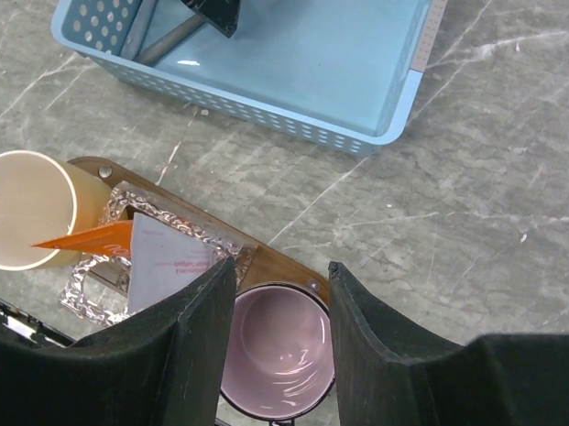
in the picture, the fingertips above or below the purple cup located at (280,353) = above
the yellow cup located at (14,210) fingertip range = 254 mm
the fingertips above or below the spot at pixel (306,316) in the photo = above
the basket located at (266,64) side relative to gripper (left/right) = left
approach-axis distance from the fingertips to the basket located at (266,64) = 288 mm
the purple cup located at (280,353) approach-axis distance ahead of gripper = 49 mm
